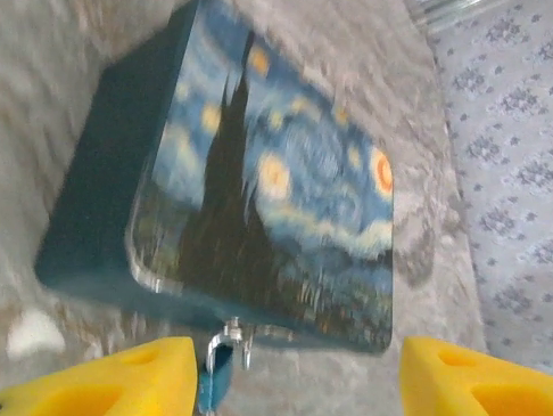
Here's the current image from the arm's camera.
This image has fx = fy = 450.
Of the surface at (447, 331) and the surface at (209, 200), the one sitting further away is the surface at (447, 331).
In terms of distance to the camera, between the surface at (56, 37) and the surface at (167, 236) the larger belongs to the surface at (56, 37).
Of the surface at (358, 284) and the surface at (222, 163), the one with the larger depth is the surface at (358, 284).
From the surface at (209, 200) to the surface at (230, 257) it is 23 millimetres.
